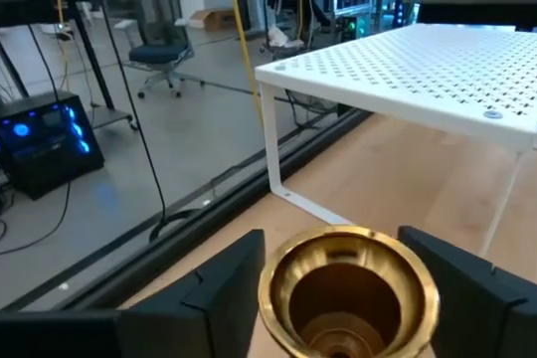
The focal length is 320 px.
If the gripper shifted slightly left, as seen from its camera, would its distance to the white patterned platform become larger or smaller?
larger

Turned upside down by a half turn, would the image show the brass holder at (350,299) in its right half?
no

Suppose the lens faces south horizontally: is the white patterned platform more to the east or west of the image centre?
west

